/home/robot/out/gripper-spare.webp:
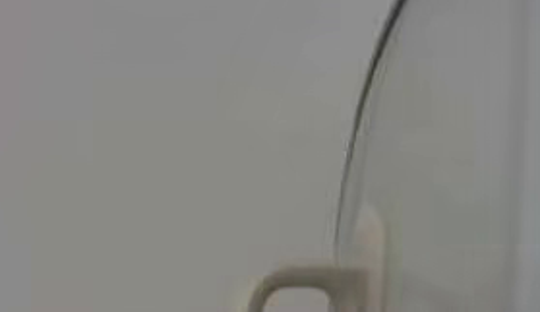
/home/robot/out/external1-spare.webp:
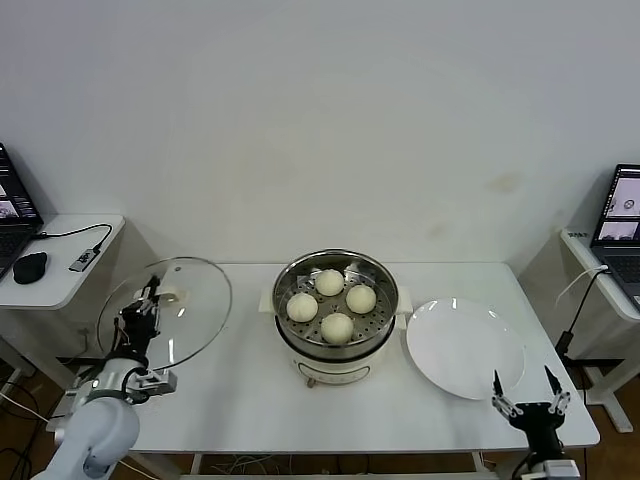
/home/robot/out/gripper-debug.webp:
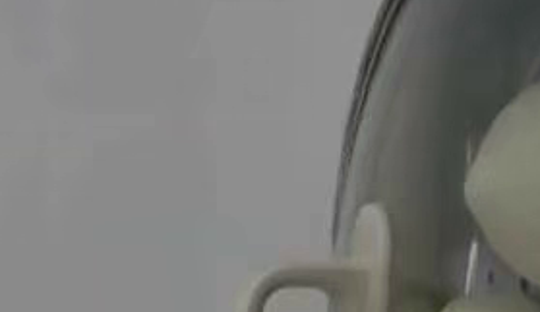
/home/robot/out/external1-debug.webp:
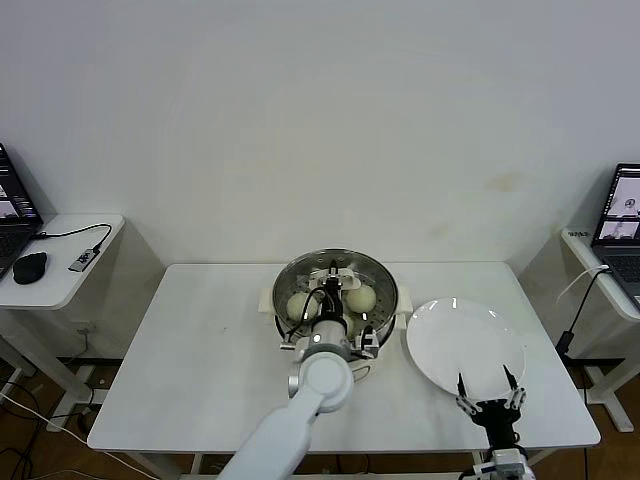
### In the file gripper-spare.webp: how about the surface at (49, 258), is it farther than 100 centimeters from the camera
Nope.

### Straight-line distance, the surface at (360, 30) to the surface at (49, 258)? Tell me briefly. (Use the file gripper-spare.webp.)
Straight line: 33.5 centimeters.

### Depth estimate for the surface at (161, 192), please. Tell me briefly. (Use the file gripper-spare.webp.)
55.2 centimeters or so.

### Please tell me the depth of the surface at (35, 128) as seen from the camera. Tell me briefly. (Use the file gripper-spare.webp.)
I'd estimate 54.4 centimeters.

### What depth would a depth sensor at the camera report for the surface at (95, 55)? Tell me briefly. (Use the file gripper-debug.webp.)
Its depth is about 49.6 centimeters.

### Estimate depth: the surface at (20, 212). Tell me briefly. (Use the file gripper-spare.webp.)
It's about 54.3 centimeters away.

